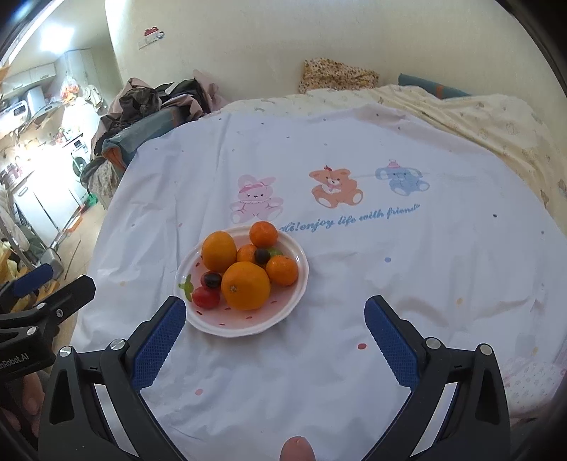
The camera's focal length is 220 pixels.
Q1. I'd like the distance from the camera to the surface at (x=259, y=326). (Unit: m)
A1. About 0.239m

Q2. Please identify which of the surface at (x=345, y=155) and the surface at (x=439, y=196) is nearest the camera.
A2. The surface at (x=439, y=196)

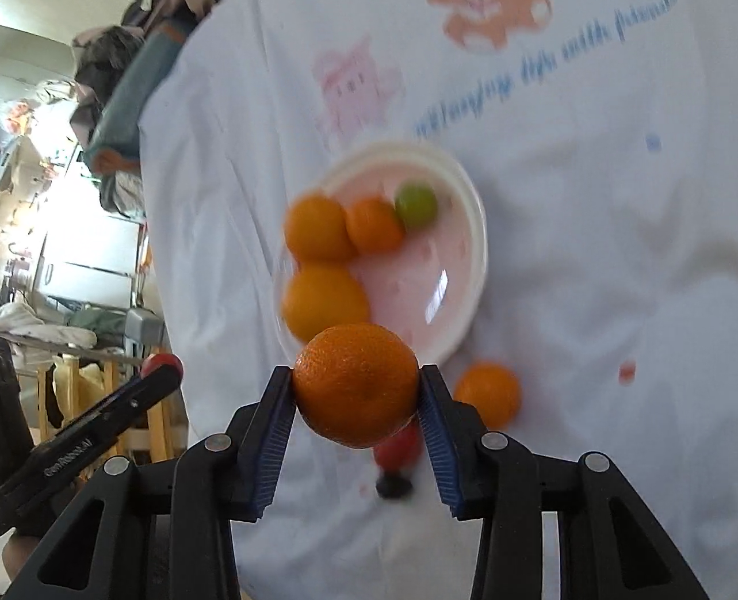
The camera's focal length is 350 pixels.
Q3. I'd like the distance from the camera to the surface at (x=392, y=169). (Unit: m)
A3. About 0.267m

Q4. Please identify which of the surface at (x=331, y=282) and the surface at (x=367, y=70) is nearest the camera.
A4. The surface at (x=331, y=282)

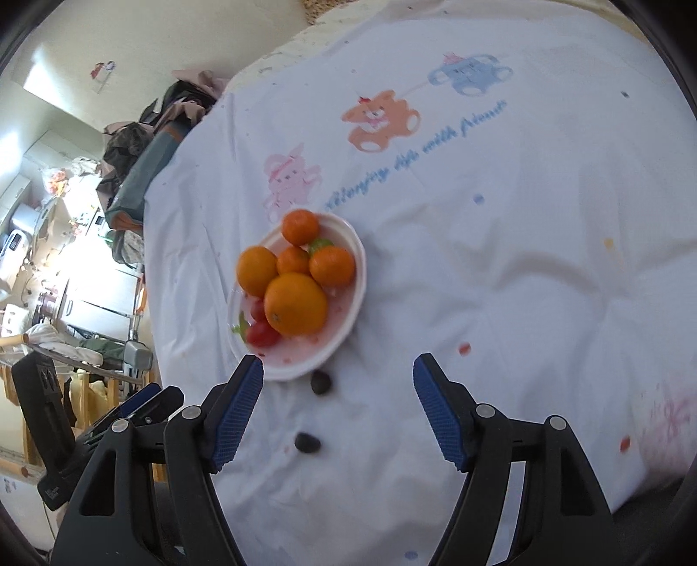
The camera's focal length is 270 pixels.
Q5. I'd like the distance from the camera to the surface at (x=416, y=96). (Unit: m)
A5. About 0.294m

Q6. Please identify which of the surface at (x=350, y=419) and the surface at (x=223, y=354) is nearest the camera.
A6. The surface at (x=350, y=419)

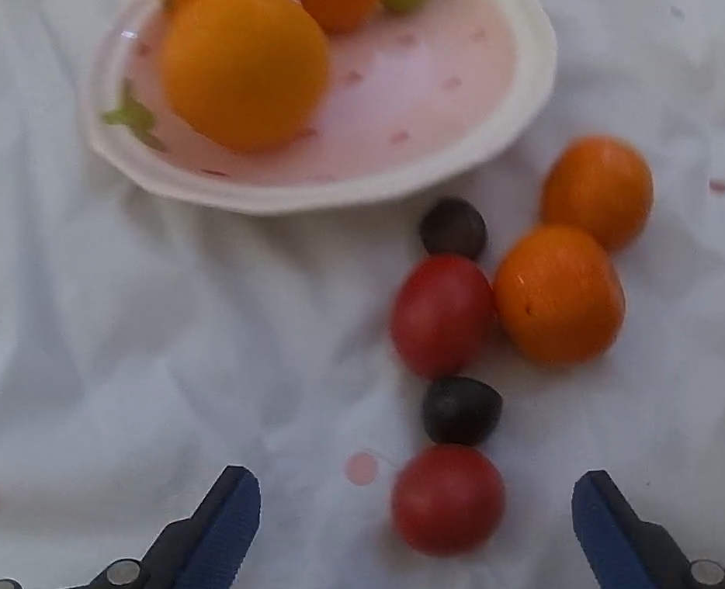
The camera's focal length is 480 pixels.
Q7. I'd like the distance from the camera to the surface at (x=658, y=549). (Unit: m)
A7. About 0.066m

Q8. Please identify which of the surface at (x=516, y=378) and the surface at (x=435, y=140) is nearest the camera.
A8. The surface at (x=516, y=378)

